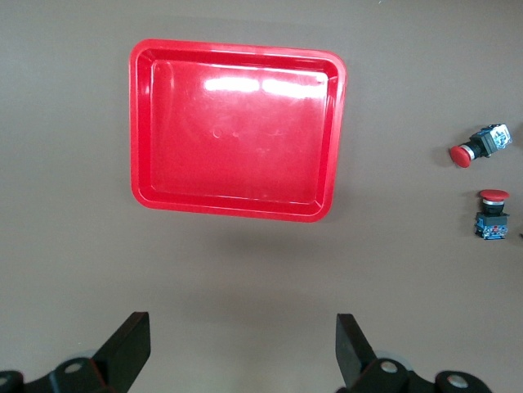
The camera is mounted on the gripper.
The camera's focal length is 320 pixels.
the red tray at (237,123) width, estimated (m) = 0.328
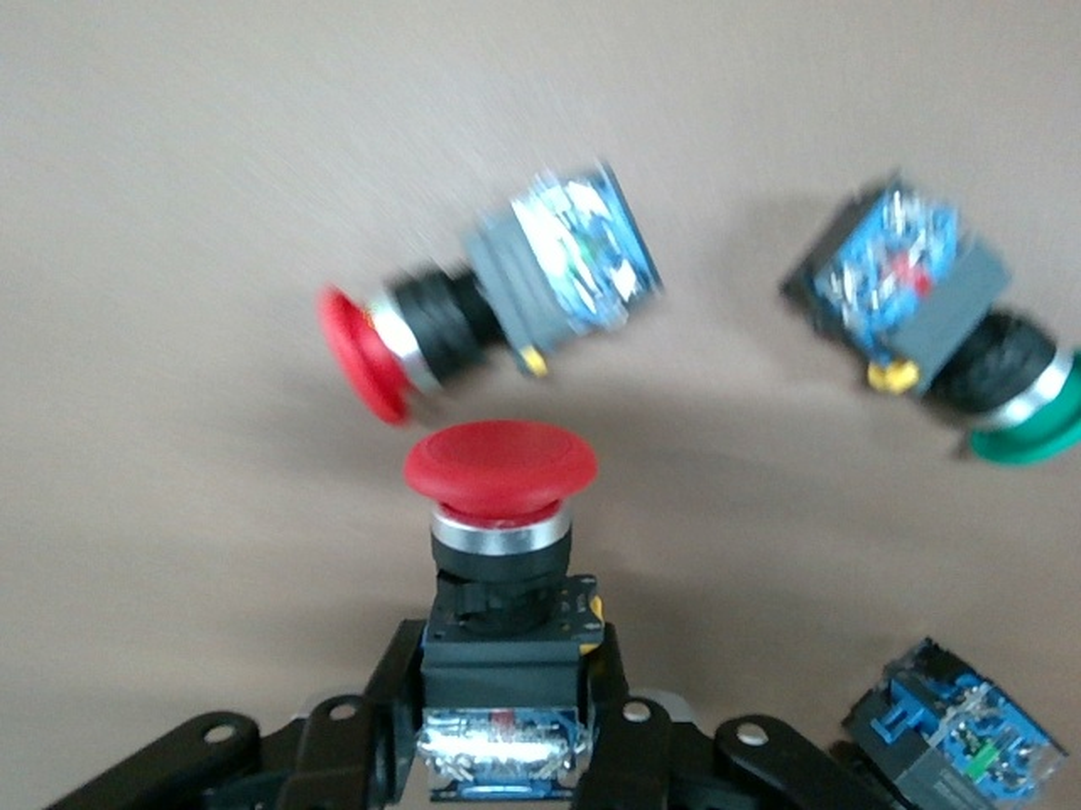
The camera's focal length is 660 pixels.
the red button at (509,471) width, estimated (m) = 0.039
